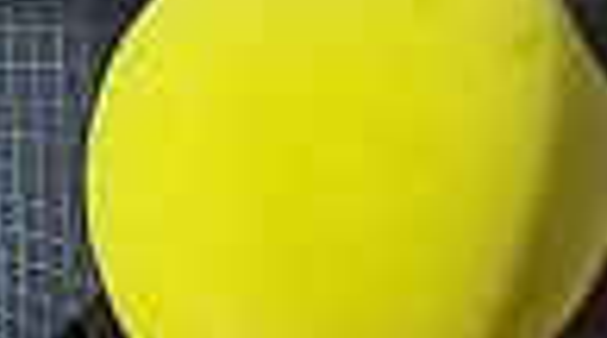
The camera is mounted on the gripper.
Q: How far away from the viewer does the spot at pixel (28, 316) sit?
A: around 0.841 m
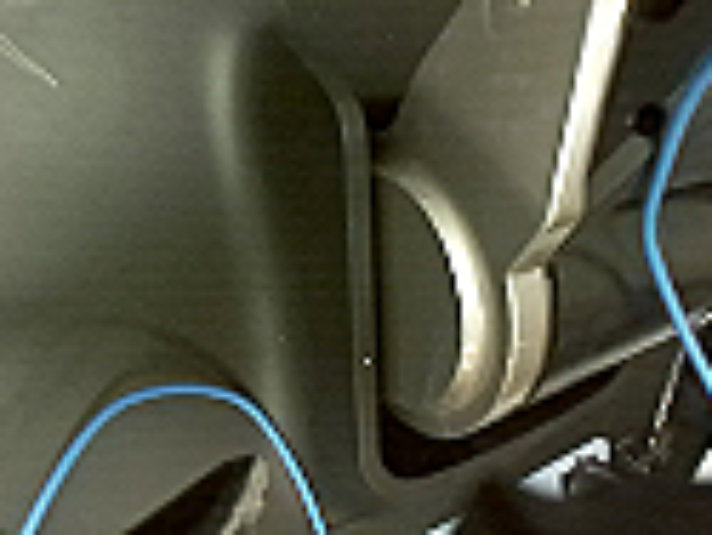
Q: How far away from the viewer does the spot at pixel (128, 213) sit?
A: around 0.191 m
